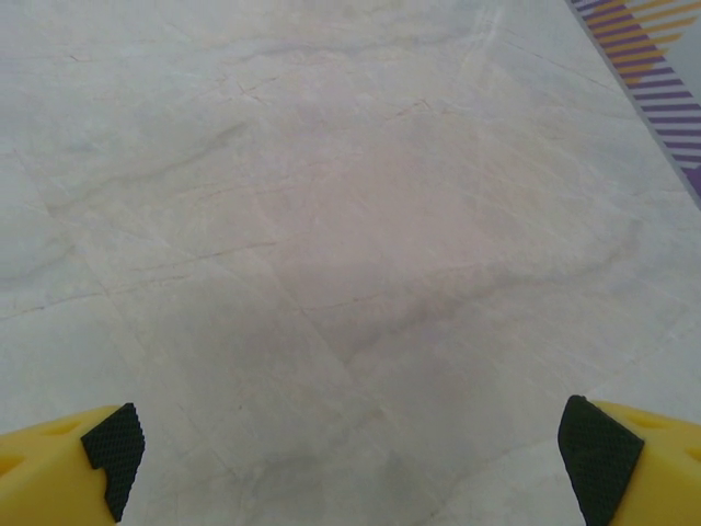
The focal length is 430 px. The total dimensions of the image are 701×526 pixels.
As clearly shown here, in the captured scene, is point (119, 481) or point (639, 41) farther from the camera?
point (639, 41)

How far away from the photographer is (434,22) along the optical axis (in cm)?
28.0

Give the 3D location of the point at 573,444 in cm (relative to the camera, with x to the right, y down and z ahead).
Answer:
(4.7, 3.7, 8.9)

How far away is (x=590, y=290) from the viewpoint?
7.90 inches

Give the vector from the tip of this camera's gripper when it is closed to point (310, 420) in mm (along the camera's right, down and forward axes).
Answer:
(-14, 22, 64)

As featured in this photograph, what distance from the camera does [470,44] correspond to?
27.5 centimetres

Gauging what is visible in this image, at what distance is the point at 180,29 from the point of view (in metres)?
0.24

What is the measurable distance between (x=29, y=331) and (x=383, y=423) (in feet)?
0.44

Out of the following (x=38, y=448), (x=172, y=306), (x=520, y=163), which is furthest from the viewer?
(x=520, y=163)

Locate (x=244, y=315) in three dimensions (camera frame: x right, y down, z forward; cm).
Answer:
(-4.0, 2.0, 17.1)

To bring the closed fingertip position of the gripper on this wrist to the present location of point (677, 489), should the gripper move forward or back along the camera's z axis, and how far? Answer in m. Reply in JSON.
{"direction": "back", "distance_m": 0.031}

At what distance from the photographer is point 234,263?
0.592ft

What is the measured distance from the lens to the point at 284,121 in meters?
0.22

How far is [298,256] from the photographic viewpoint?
0.612 feet

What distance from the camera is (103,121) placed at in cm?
20.5

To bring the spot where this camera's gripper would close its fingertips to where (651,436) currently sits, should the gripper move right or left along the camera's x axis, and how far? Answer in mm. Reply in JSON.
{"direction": "right", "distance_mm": 50}

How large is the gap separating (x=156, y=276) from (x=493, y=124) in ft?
0.64

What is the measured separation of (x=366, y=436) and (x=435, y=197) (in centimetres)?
11.7

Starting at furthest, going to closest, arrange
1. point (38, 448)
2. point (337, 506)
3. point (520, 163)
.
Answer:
point (520, 163)
point (337, 506)
point (38, 448)

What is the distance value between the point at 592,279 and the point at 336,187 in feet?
0.42

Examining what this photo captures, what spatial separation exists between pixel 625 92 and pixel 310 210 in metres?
0.23

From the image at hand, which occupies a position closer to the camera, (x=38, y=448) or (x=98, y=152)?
(x=38, y=448)

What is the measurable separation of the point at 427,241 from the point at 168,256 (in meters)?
0.11

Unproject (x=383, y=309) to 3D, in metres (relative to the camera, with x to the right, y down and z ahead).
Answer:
(0.016, 0.019, 0.181)

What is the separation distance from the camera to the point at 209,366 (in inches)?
6.30

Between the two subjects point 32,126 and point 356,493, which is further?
point 32,126

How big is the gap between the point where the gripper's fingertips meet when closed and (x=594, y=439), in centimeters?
4.7
